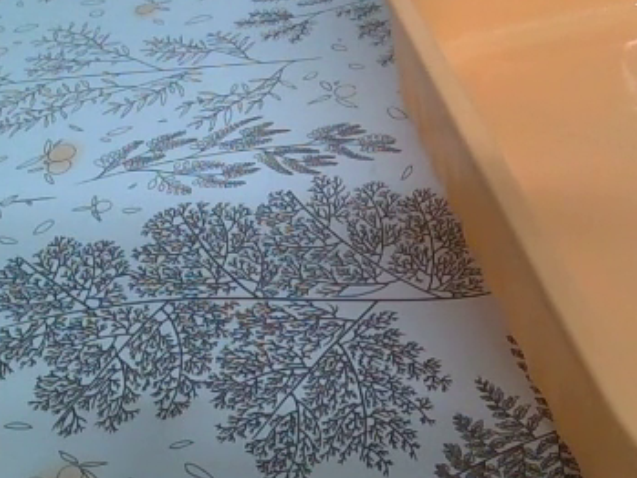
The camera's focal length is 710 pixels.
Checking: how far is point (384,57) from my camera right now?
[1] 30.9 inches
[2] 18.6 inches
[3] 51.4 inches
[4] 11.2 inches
4
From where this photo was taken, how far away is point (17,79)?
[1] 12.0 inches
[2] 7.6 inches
1
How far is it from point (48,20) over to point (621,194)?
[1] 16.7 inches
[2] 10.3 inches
2
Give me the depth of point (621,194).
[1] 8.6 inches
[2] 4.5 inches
1
